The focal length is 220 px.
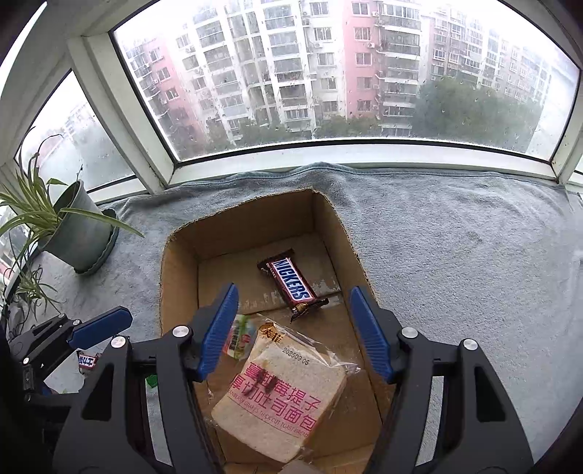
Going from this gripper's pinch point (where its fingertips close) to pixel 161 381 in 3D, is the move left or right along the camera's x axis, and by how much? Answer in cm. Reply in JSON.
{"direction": "left", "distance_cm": 4.0}

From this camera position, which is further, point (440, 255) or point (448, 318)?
point (440, 255)

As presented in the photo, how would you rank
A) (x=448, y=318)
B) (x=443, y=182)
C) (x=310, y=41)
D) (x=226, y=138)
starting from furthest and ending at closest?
(x=226, y=138)
(x=443, y=182)
(x=310, y=41)
(x=448, y=318)

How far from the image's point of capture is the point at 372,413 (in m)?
0.139

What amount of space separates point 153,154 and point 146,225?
0.387 ft

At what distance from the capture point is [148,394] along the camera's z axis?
168 mm

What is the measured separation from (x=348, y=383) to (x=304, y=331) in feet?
0.215

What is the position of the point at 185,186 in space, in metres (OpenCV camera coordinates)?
(-0.177, -0.072, 0.336)

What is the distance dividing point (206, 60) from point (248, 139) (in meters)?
0.143

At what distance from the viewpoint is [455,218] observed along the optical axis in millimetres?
239

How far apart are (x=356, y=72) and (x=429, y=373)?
30.7cm

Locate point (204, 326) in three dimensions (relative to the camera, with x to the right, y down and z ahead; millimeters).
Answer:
(-35, 38, 78)

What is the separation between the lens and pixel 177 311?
186 mm

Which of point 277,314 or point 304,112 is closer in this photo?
point 277,314

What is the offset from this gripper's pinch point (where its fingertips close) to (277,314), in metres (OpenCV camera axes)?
(-0.016, 0.046, 0.081)

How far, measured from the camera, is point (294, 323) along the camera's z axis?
203mm

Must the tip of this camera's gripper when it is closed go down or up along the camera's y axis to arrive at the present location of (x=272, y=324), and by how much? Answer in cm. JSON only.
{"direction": "down", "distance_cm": 4.0}

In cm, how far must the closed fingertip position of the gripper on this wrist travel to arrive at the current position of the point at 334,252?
9.7

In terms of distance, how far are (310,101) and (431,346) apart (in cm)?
30.3

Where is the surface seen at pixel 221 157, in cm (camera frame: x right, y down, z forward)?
(-11.9, -12.2, 34.8)

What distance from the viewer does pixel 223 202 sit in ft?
1.033

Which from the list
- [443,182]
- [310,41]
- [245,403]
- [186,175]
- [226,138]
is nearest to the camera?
[245,403]

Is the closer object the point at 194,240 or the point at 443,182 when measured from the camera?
the point at 194,240

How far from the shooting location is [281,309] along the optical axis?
0.699 ft

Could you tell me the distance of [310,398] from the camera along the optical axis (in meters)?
0.127

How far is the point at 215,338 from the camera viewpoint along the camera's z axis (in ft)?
0.260

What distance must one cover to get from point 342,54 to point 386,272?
0.863ft
